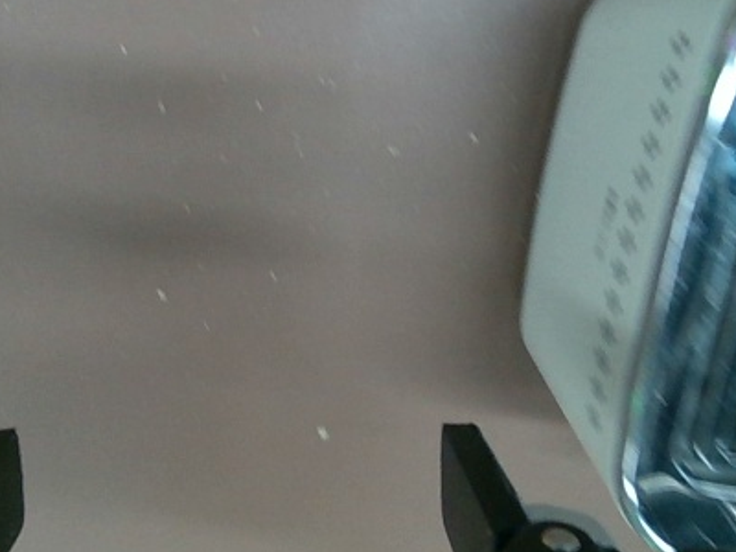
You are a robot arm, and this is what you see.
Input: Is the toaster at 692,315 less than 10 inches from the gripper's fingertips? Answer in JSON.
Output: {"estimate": true}
